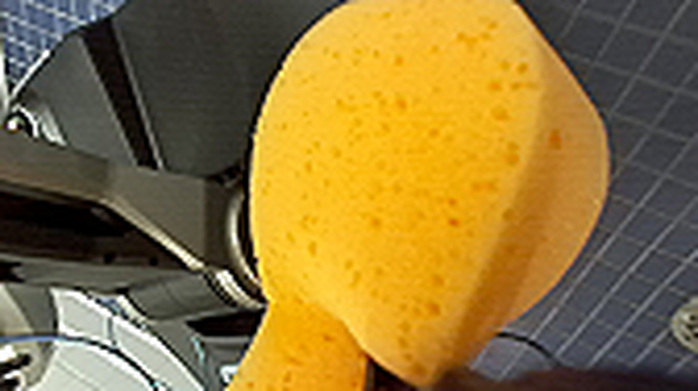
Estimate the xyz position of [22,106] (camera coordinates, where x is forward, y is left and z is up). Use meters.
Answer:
(0.489, 0.430, 0.126)

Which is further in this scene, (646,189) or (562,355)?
(562,355)

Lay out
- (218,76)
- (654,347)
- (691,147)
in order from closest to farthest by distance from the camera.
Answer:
(218,76) < (691,147) < (654,347)

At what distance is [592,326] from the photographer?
624 millimetres

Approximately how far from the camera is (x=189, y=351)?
50.4cm

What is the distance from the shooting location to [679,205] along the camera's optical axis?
506 millimetres

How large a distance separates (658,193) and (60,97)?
82.3 centimetres

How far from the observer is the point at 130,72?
0.44 meters

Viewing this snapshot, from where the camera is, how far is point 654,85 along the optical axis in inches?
18.06

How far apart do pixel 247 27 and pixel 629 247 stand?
620 mm

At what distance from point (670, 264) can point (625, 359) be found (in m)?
0.20

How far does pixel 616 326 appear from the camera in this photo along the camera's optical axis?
0.61 metres

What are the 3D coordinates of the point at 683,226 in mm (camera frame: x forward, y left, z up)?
(515, -493, -40)

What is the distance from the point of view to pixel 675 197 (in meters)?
0.50

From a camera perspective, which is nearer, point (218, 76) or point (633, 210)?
point (218, 76)

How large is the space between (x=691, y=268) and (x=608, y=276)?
104mm

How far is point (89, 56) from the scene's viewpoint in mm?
432
